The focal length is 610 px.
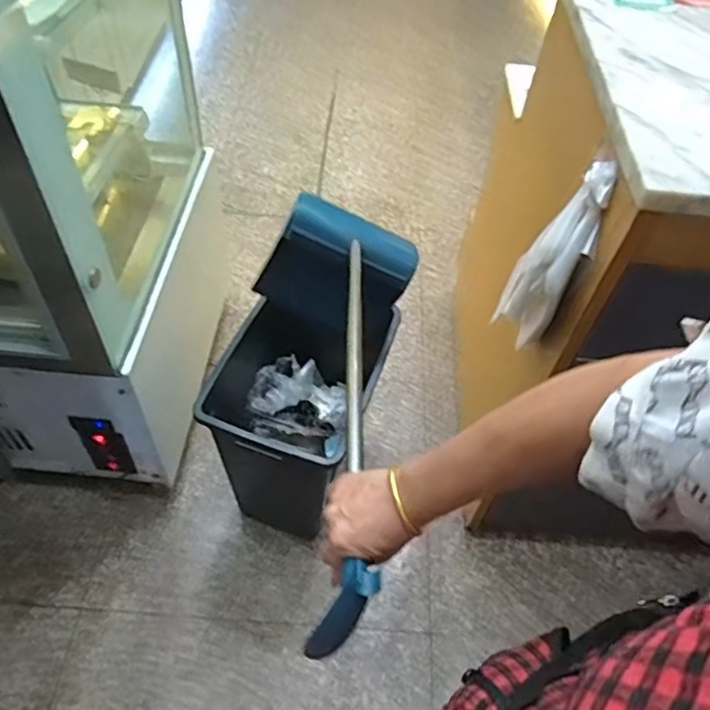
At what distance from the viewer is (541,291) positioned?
0.824 metres

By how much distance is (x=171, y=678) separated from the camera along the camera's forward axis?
3.783 ft

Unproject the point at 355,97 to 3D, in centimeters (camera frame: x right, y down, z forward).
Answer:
(0.2, -110.4, 260.9)

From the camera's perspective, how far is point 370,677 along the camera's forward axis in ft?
3.867

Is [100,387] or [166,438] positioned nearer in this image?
[100,387]

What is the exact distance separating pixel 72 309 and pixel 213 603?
0.688m

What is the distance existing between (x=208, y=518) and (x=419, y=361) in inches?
27.09

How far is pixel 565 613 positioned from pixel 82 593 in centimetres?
100.2

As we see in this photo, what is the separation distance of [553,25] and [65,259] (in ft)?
2.917

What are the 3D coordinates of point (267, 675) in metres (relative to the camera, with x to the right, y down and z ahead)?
(-0.169, 0.619, 1.176)

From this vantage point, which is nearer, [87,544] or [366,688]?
[366,688]

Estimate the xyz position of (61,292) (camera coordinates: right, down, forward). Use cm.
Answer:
(-41.8, -8.9, 86.6)

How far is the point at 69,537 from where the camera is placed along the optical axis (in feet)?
4.303

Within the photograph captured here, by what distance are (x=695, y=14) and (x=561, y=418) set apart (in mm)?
846

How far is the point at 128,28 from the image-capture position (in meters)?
2.004

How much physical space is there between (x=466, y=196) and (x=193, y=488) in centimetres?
137.3

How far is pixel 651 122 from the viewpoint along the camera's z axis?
0.712 m

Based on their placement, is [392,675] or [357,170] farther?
[357,170]

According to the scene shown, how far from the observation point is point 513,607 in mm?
1274

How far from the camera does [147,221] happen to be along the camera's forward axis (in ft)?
4.290

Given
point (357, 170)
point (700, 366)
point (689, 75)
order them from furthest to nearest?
point (357, 170) → point (689, 75) → point (700, 366)

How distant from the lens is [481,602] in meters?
1.275

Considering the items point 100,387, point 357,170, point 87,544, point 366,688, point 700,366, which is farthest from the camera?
point 357,170
